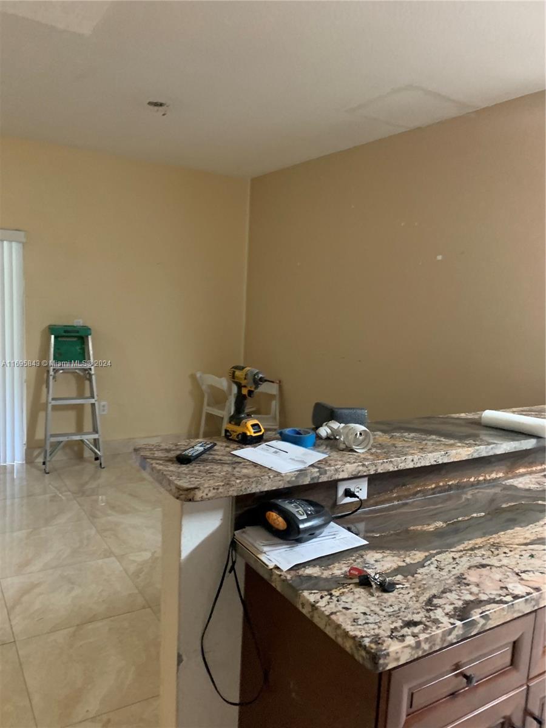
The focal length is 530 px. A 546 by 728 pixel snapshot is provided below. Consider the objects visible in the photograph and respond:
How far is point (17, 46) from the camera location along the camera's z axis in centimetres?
234

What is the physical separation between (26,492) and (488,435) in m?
3.06

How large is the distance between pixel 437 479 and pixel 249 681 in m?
0.79

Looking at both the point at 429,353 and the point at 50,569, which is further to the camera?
the point at 429,353

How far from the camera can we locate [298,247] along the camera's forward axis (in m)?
4.22

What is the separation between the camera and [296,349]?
4.27m

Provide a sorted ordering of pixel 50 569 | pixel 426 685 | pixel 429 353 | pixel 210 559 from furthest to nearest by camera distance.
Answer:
pixel 429 353, pixel 50 569, pixel 210 559, pixel 426 685

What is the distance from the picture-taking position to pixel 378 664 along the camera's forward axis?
2.89 feet

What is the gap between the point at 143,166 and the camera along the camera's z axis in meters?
4.36

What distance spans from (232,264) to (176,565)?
154 inches

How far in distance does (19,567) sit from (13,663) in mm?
729

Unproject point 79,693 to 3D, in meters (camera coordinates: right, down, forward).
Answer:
(-0.68, 1.16, 1.88)

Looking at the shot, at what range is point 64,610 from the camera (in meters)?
2.33

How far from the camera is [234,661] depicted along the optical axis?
137 cm

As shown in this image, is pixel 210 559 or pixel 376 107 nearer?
pixel 210 559

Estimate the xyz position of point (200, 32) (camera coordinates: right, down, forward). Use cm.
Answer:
(-29, -134, 215)

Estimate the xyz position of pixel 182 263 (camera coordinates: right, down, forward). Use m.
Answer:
(-0.79, -0.88, 4.64)

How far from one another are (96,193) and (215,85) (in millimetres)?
1880

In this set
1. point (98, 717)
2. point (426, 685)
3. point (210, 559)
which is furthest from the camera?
point (98, 717)

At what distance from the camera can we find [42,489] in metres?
3.67

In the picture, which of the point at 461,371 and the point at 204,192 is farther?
the point at 204,192

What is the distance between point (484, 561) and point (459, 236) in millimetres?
2134

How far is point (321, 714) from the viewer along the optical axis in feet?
3.59
